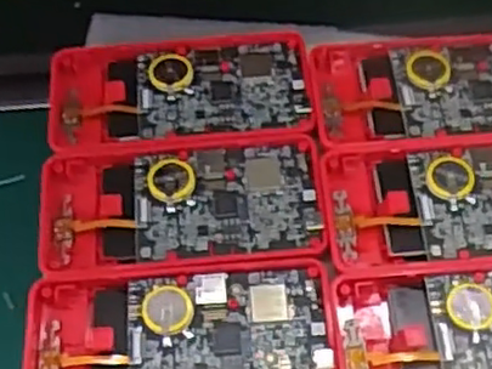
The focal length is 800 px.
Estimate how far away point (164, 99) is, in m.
0.374
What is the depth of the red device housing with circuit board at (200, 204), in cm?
35.1
